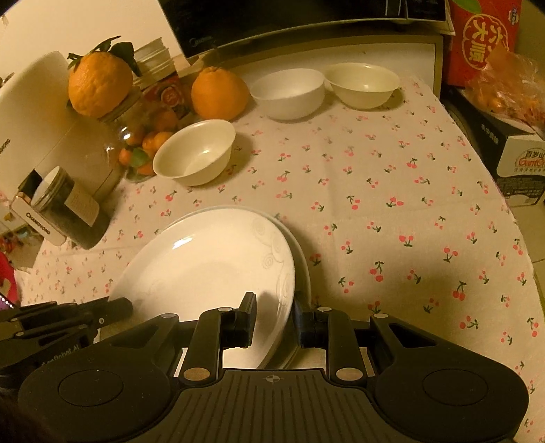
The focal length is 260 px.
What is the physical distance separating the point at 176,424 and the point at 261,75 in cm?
50.7

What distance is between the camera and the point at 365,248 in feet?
0.719

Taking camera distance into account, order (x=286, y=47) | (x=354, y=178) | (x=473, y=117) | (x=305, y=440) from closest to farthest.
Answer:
(x=305, y=440) → (x=354, y=178) → (x=286, y=47) → (x=473, y=117)

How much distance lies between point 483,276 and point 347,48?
417mm

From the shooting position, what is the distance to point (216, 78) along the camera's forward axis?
1.164 ft

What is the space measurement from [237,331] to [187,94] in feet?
1.530

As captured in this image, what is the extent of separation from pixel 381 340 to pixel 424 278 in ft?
0.487

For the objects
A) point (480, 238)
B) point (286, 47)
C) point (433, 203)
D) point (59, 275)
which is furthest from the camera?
point (286, 47)

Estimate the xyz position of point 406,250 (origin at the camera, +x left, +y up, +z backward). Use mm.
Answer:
(-117, -24, -206)

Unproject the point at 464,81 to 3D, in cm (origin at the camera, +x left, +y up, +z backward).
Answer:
(-48.4, 36.6, -45.8)

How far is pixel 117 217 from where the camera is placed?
34.7 centimetres

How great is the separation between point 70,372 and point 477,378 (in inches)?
4.11

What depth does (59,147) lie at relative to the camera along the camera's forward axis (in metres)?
0.288

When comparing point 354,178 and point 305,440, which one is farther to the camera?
point 354,178

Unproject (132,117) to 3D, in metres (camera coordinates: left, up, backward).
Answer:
(0.209, 0.158, -0.329)

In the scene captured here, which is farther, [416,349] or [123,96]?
[123,96]

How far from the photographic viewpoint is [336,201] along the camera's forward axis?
258mm

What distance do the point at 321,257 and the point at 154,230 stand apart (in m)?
0.208

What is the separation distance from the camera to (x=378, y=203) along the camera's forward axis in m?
0.242

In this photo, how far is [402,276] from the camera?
194mm

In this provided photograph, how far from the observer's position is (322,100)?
13.59 inches

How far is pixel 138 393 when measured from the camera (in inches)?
1.70

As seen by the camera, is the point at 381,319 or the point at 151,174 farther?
the point at 151,174
